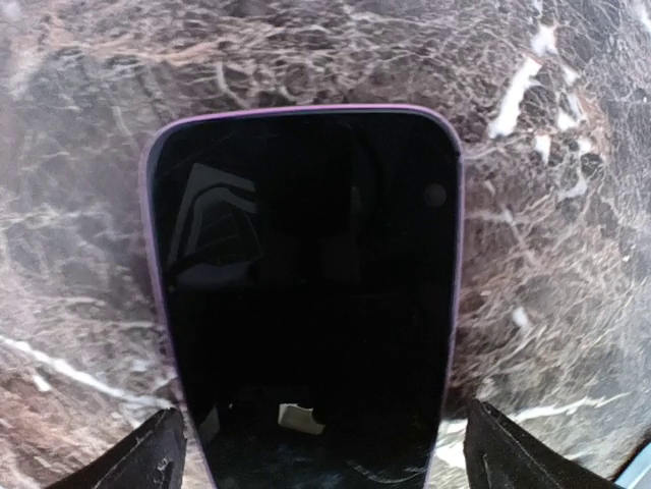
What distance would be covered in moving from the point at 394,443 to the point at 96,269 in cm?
10.4

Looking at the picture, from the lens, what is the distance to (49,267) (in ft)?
0.272

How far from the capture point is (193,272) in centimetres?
8.3

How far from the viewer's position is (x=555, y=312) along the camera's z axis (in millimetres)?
88

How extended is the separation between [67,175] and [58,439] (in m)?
0.111

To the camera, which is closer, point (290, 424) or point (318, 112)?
point (318, 112)

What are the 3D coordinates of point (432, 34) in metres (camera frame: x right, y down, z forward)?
(0.027, -0.050, 0.069)

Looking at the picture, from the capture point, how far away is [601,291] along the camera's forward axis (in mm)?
86

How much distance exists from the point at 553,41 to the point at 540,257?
6.0 cm

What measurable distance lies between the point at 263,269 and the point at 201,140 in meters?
0.034

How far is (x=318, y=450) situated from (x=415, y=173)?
0.285ft

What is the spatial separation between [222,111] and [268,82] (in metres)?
0.012

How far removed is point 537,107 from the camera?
0.073 meters

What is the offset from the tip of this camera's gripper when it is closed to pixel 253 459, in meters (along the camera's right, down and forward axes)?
(-0.023, 0.016, 0.007)

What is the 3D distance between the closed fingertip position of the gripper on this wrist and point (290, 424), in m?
0.011

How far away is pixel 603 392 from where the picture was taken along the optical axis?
9.8 cm

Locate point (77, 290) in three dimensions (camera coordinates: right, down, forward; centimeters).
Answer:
(-7.0, 1.3, 8.5)

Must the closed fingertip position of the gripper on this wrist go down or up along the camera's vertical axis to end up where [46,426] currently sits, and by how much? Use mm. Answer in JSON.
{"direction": "down", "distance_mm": 21}

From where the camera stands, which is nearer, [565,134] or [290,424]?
[565,134]

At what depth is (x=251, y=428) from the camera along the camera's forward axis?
0.095 meters

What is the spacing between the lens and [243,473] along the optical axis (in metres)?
0.101

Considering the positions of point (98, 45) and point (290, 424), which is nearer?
point (98, 45)

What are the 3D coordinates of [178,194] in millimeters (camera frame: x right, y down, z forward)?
(-33, -12, 78)

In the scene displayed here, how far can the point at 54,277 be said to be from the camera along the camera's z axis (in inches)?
3.30

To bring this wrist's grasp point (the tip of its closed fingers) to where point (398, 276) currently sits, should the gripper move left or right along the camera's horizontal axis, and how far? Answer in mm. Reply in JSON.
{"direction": "right", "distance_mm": 17}
